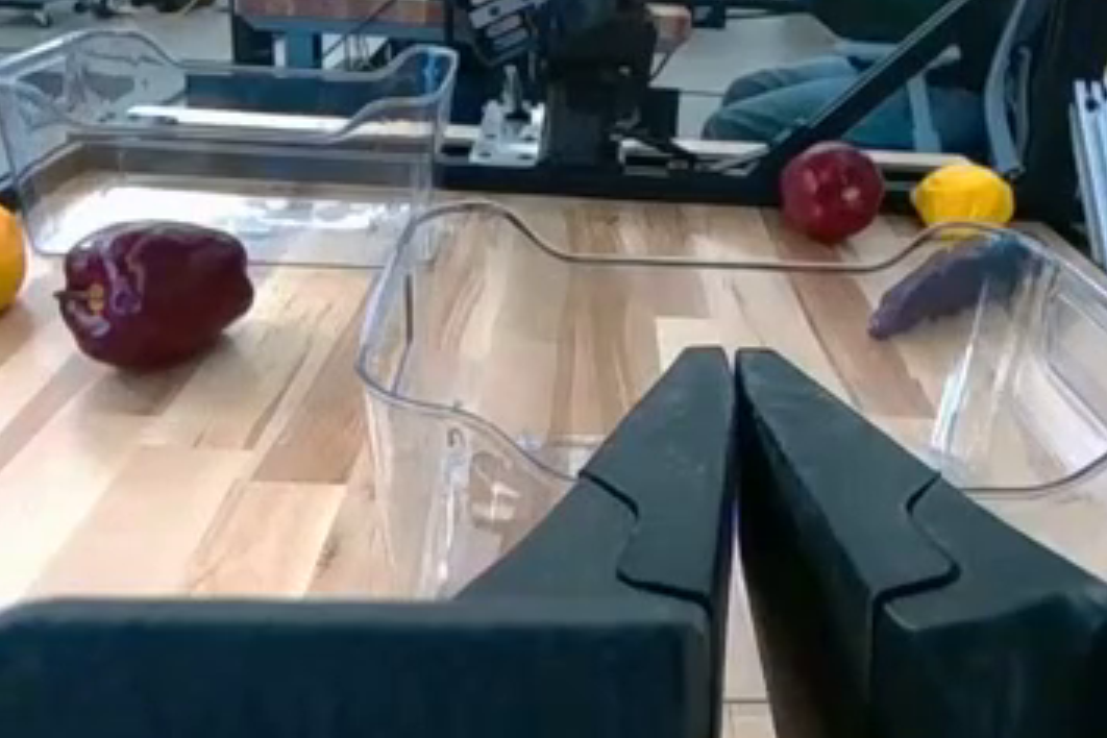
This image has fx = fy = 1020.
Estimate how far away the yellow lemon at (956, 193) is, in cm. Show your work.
Actual size ≈ 6.9 cm
Edge pixels: (914, 193), (1011, 193)
Size in pixels = 1011 - 914 = 97 px
Distance from the camera = focal length × actual size / size in pixels = 1020 × 6.9 / 97 = 72.6 cm
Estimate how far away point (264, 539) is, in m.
0.373
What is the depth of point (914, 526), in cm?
6.7
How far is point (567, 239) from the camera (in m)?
0.677
